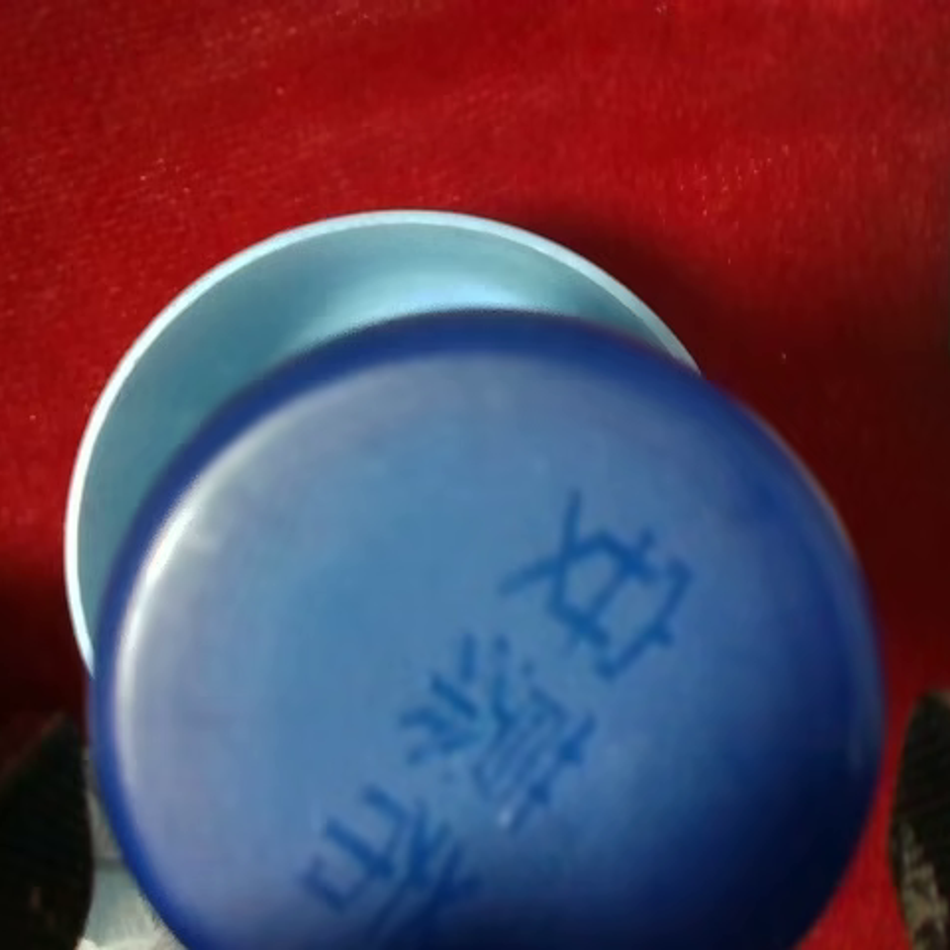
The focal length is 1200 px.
the 3d offset from hand to the blue cap in hand frame
Use centimeters. Digits only. Count right and up and forward as positive.
-0.2, 3.9, -3.9
